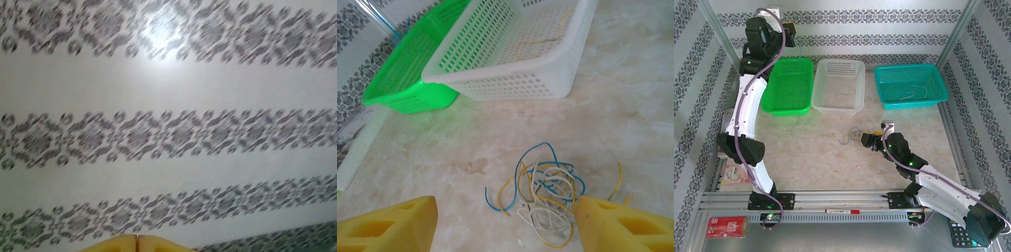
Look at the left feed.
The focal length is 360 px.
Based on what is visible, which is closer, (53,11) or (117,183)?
(53,11)

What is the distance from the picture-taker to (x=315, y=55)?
0.478 meters

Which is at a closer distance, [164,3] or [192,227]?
[164,3]

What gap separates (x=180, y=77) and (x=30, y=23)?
0.570ft

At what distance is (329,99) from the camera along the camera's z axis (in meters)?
0.539

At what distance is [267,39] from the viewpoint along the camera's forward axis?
1.411 feet

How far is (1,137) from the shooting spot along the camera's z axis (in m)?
0.348

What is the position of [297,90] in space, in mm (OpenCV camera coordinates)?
(175, -49, 500)

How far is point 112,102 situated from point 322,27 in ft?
0.916

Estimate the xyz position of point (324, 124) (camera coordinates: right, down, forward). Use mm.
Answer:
(238, -2, 568)

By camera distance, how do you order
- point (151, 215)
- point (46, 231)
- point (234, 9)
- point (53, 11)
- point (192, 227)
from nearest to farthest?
point (53, 11) → point (234, 9) → point (46, 231) → point (151, 215) → point (192, 227)

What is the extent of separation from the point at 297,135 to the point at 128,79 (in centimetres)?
30.3

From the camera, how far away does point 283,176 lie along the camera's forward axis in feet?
1.962

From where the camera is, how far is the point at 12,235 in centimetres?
42.2

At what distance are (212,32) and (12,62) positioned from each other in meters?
0.212

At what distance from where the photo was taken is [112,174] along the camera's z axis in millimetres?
439

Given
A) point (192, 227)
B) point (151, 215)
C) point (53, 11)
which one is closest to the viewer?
point (53, 11)

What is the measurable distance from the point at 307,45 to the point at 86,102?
0.289 meters

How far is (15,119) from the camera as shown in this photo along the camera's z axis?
345 millimetres

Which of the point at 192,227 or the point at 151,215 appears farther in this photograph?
the point at 192,227

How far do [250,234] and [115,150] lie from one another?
1.174 feet

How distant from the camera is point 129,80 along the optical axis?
1.243ft

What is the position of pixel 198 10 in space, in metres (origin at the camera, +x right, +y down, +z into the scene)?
(0.031, -0.120, 0.371)
